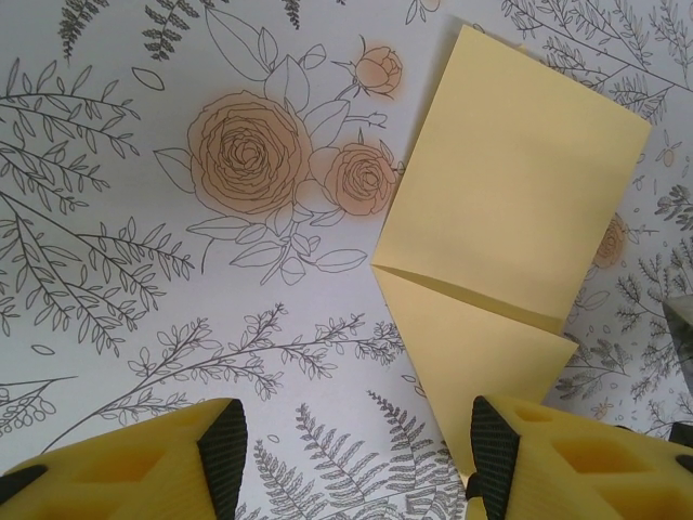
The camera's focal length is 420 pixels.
Q1. Pixel <393, 207> is less than 400 millimetres from camera, true? Return a boolean.
A1. true

Q2. Checking: how far is the paper at <509, 184> from pixel <456, 340>, in millimetres? No need to be exact. Tell me briefly.
A2. Around 71 millimetres.

Q3. Pixel <132, 407> vs the paper at <509, 184>, which is nearer the lens? Tell me briefly.
A3. Should be pixel <132, 407>.

Q4. Pick the farther one: pixel <620, 499> or pixel <456, 340>. Tell me briefly.
A4. Pixel <456, 340> sits farther back.

Q5. What is the distance between the camera and pixel <389, 426>, in millimetres? No need to be exact. Tell me briefly.
A5. The camera is 177 millimetres from pixel <389, 426>.

Q6. Would pixel <474, 351> be farther from the viewpoint than pixel <658, 263>? Return a boolean.
A6. false

Q7. distance from pixel <389, 426> to pixel <658, 263>, in millimetres? No need to be exact. Tell me briefly.
A7. Around 188 millimetres, point to point.

